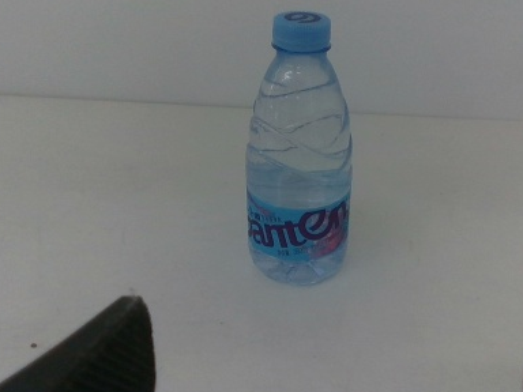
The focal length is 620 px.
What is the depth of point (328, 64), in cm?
33.7
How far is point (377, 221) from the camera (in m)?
0.462
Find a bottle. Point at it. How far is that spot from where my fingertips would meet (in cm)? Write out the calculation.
Where the fingertips would meet: pixel (343, 341), depth: about 11.9 cm
Bottle: pixel (298, 150), depth: about 34.2 cm
Forward = object depth - fingertip depth = 34.2 - 11.9 = 22.3 cm
Right of the fingertips: about -1.2 cm
Down from the fingertips: about -4.6 cm
Straight-line distance = sqrt(forward^2 + right^2 + down^2) = sqrt(22.3^2 + (-1.2)^2 + (-4.6)^2) = 22.8 cm
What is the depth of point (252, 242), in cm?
38.7
